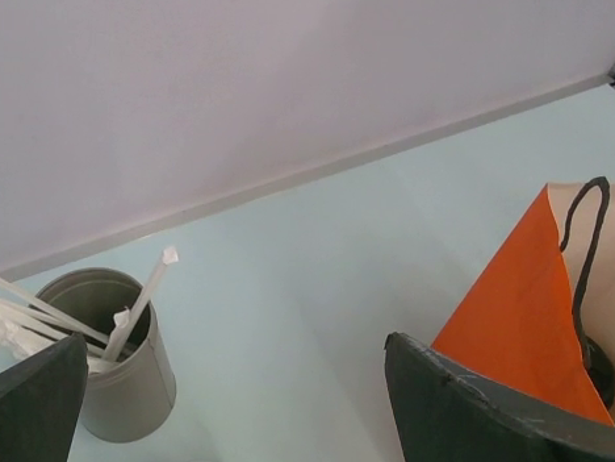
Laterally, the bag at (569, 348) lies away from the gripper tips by 7.1 inches right.
